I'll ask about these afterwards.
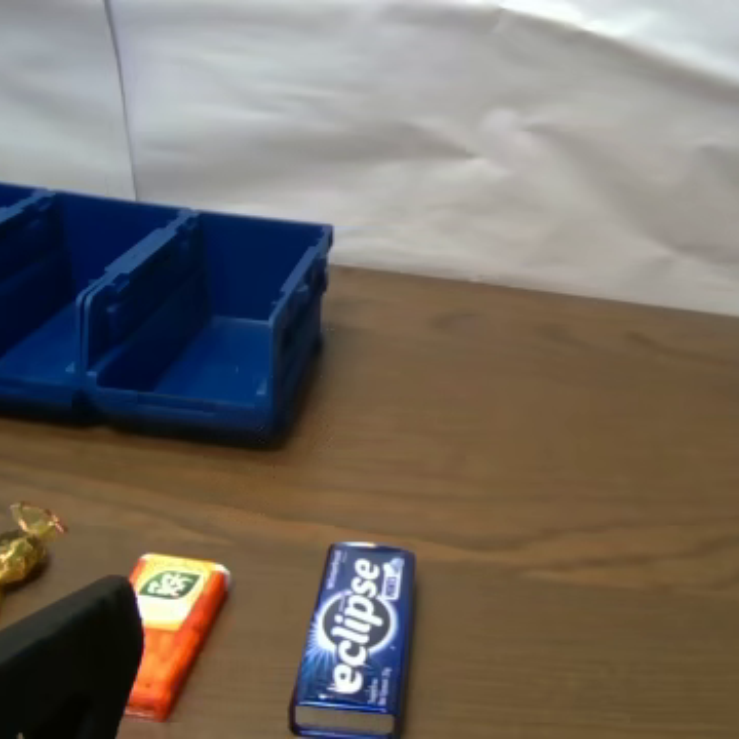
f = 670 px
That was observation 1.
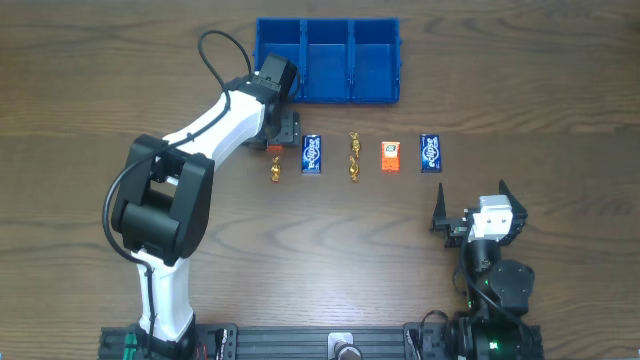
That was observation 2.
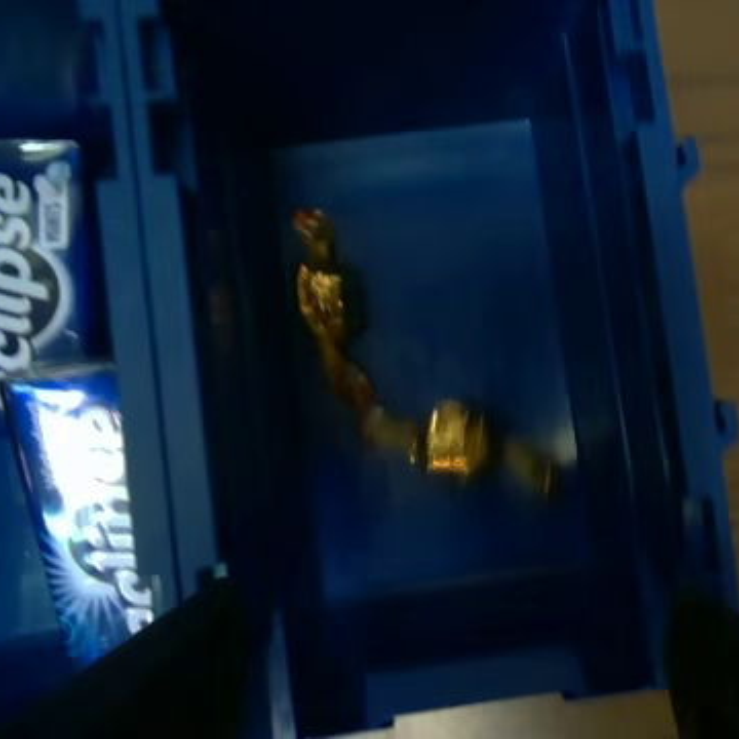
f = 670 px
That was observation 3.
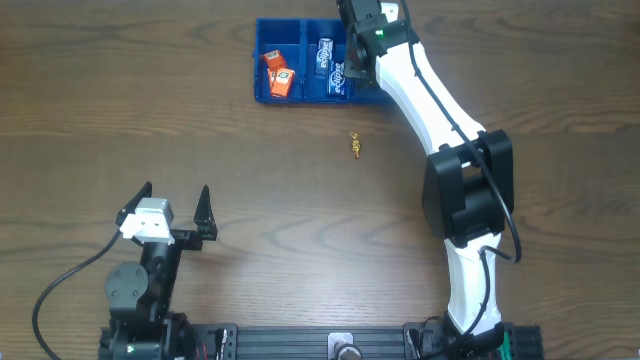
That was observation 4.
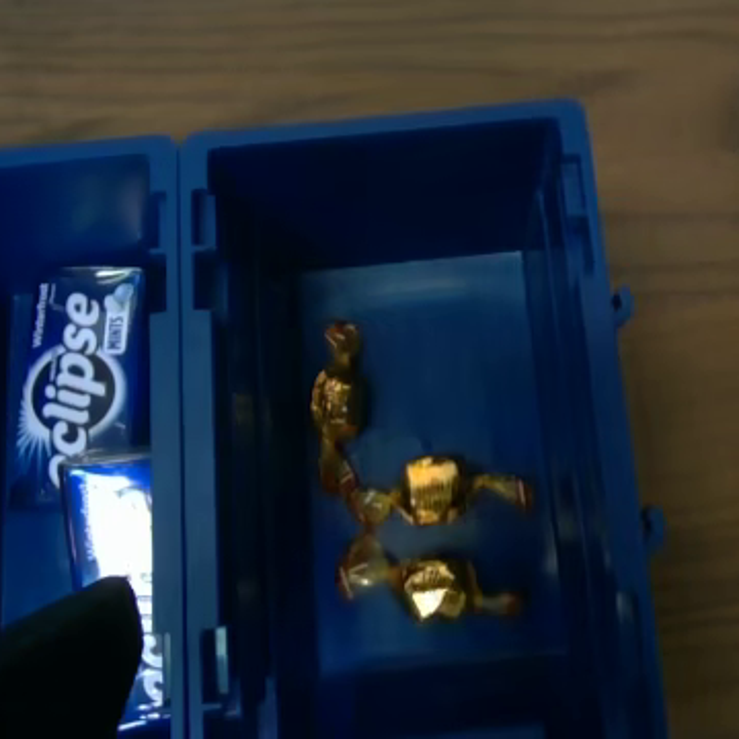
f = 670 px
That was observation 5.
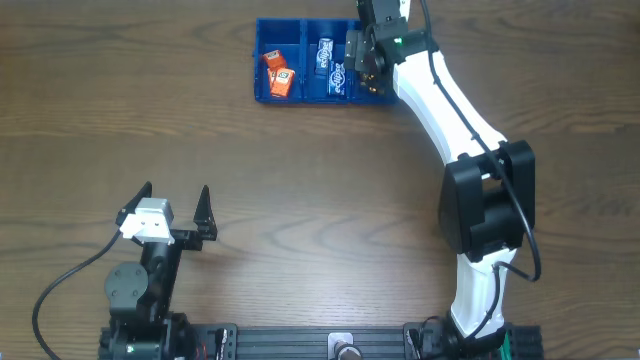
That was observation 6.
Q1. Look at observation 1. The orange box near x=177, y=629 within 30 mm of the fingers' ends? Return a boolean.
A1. False

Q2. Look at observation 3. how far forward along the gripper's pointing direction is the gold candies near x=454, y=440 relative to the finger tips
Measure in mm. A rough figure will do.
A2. 84 mm.

